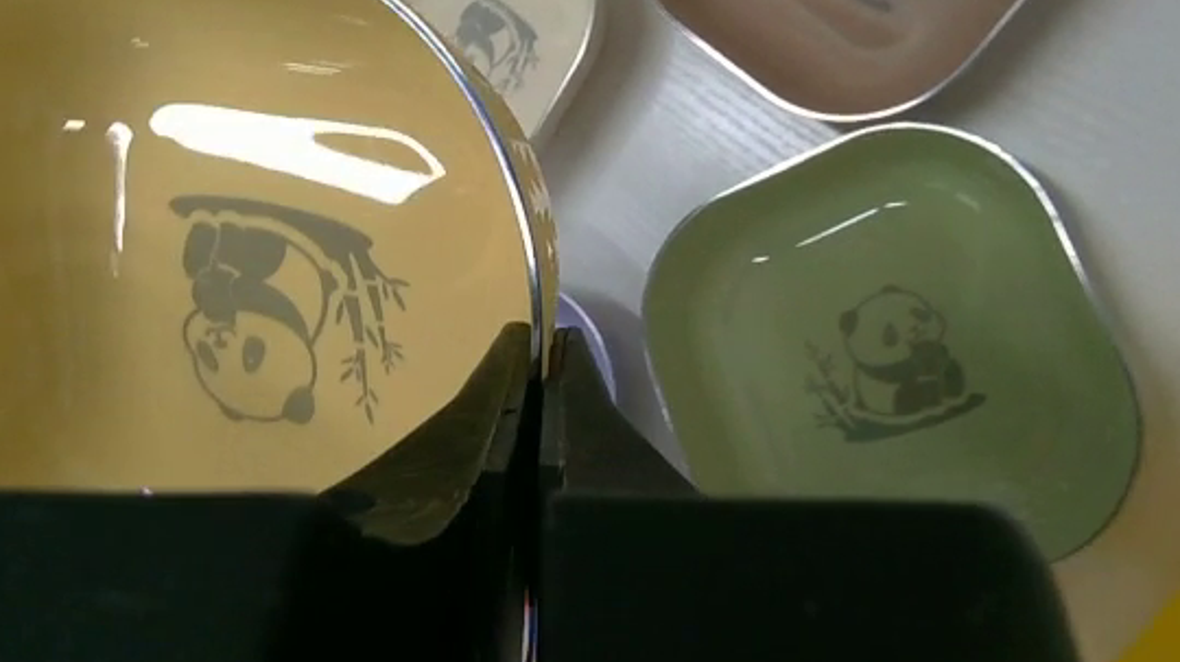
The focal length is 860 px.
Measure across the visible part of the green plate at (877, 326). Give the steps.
Real span ≈ 15.3 cm
Edges: (649, 276), (1123, 367)
Span in pixels = √((1123 − 649)² + (367 − 276)²) = 483 px
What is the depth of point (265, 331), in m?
0.175
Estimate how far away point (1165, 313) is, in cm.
26.3
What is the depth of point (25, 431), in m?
0.180
